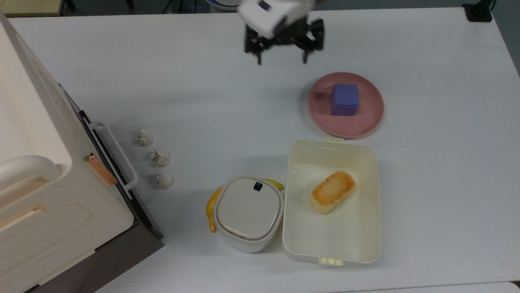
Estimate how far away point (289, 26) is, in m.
0.599
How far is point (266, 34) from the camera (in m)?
0.547
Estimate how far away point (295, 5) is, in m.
0.540
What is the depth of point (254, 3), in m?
0.548
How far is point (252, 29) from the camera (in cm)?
64.9
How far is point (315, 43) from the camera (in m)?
0.698
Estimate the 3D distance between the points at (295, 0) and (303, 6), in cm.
2.4
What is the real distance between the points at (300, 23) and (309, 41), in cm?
10.8
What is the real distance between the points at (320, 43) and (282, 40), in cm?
7.3
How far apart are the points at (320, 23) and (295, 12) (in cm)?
11.8
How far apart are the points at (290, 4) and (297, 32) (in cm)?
8.6
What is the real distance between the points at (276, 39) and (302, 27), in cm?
5.9
